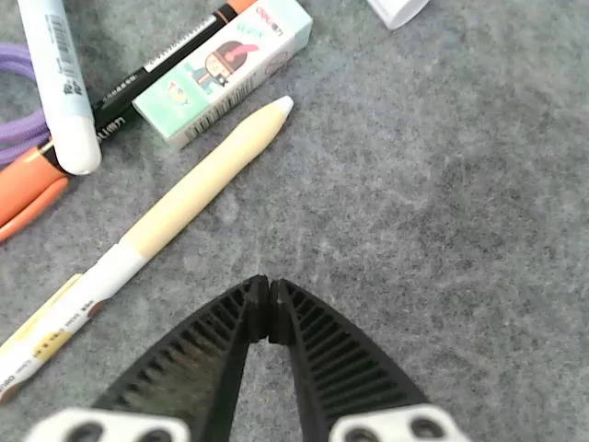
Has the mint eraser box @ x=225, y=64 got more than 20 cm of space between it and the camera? nope
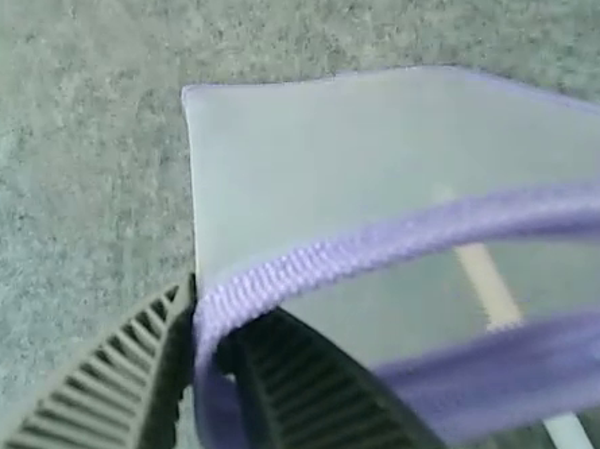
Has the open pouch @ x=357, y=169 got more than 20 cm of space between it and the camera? yep
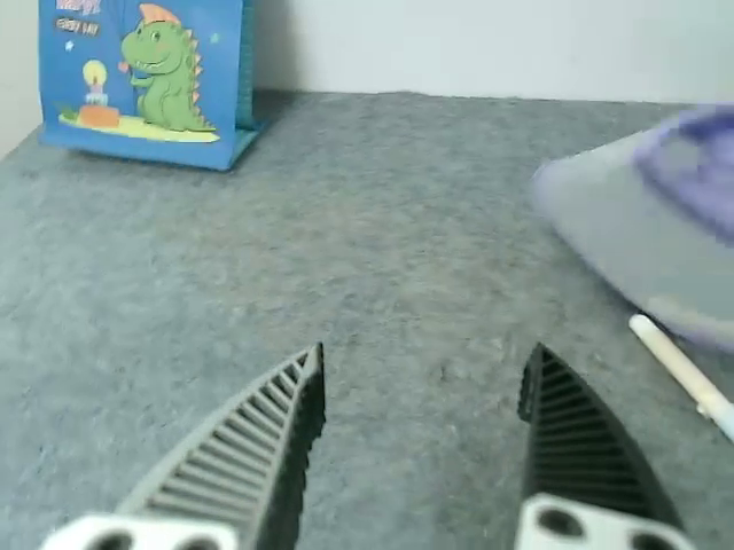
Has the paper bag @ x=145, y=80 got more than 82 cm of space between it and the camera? nope
